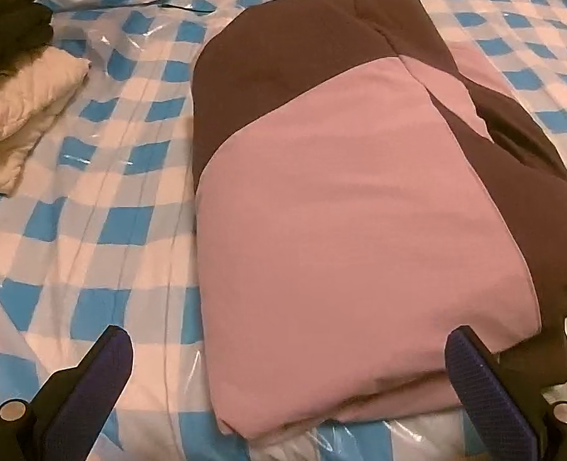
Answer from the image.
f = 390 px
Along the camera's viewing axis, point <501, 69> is 52.3 centimetres out.
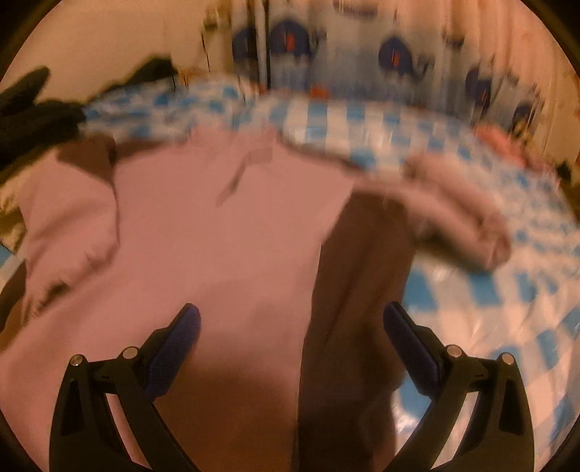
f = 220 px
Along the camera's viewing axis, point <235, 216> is 23.4 centimetres out.
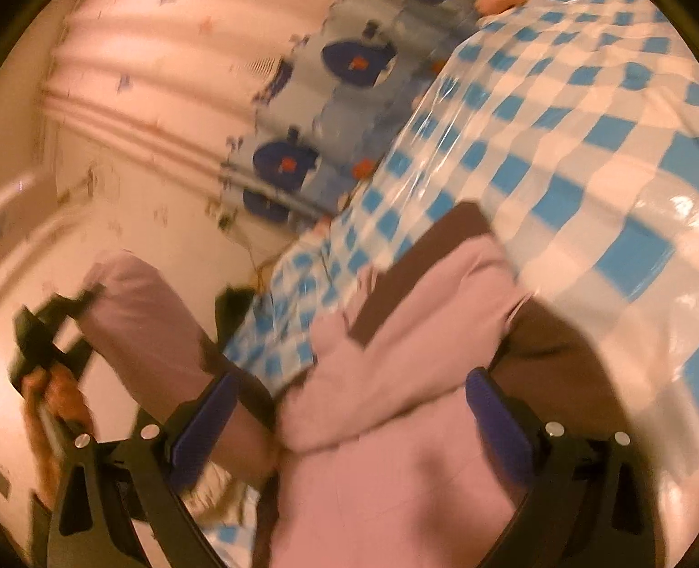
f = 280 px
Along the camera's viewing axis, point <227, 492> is 42.9 centimetres out.
